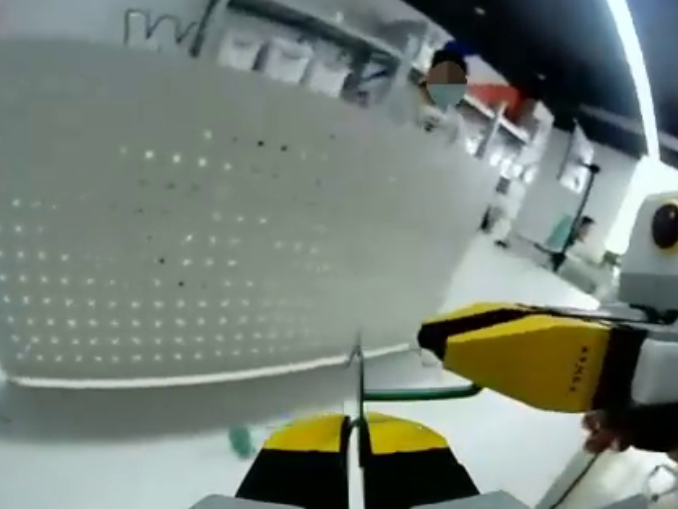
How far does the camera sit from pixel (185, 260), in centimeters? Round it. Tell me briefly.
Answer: The depth of pixel (185, 260) is 33 centimeters.
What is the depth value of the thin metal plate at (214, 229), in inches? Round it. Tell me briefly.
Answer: The distance from the camera to the thin metal plate at (214, 229) is 13 inches.
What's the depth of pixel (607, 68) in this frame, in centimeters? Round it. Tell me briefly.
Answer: Pixel (607, 68) is at a depth of 239 centimeters.
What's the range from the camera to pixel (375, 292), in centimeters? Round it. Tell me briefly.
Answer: The distance between the lens and pixel (375, 292) is 51 centimeters.
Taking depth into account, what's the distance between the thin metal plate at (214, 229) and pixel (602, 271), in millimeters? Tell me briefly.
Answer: The distance of the thin metal plate at (214, 229) from pixel (602, 271) is about 3628 millimeters.
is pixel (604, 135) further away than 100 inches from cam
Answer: yes
